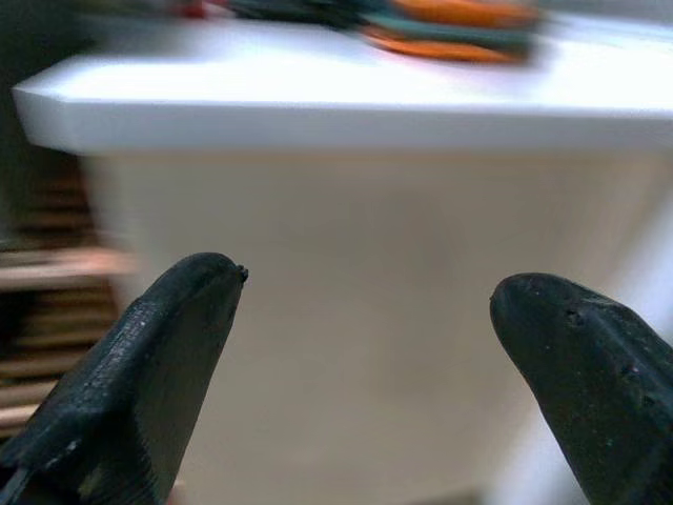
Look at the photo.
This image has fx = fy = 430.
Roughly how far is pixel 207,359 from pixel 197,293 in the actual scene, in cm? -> 1.6 centimeters
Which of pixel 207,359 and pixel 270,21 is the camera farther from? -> pixel 270,21
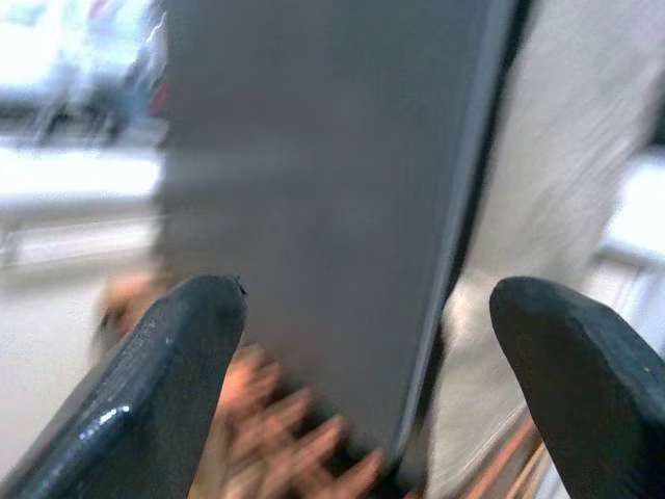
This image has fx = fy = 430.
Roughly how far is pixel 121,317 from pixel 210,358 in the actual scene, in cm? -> 56.4 centimeters
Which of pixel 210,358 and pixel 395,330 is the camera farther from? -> pixel 395,330
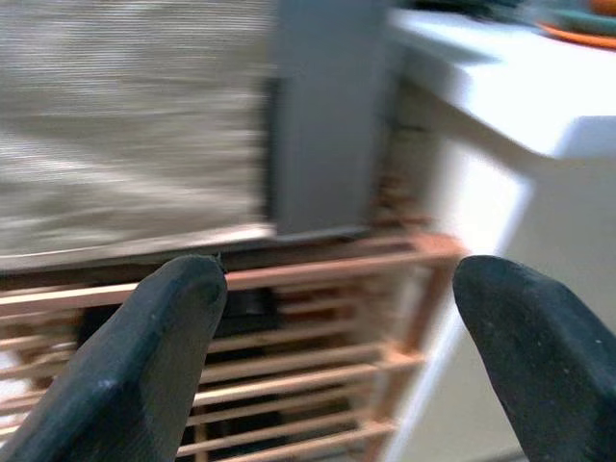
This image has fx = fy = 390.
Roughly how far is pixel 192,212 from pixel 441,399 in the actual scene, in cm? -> 47.9 centimeters
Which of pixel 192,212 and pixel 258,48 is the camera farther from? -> pixel 192,212
